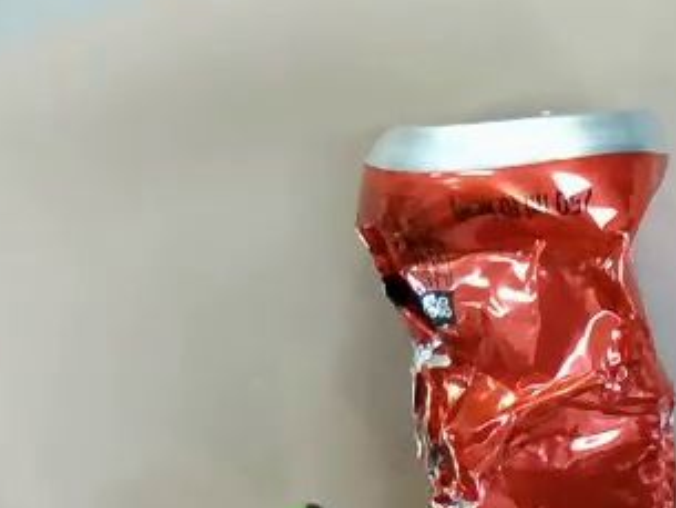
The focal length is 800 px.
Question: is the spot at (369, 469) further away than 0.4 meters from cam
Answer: no

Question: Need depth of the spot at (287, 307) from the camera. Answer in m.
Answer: approx. 0.168 meters

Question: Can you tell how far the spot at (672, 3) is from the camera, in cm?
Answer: approx. 15.0 centimeters

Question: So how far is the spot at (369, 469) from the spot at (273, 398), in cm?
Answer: approx. 2.5 centimeters

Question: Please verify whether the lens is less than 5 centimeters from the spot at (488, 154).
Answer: no

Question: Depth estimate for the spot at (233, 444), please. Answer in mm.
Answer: approx. 171 millimeters

